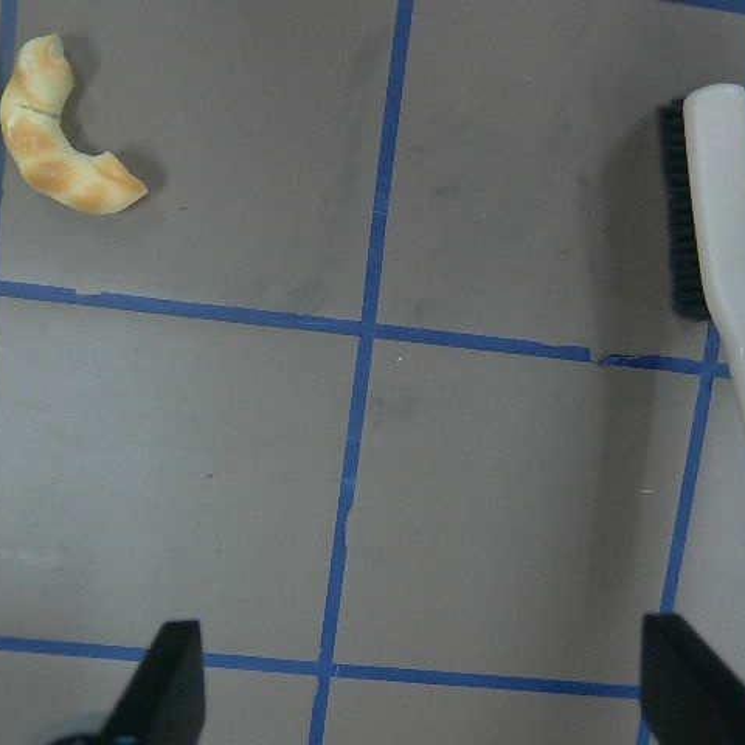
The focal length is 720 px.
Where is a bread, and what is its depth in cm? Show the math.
Location: (59, 142)
Edge pixels: (16, 64), (102, 213)
Size in the image = √((102 − 16)² + (213 − 64)²) = 172 px
Real size ≈ 10.0 cm
Distance from the camera = focal length × real size / size in the image = 720 × 10.0 / 172 = 41.9 cm
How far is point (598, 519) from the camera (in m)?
0.506
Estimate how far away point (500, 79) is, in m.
0.467
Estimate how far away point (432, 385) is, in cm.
48.7
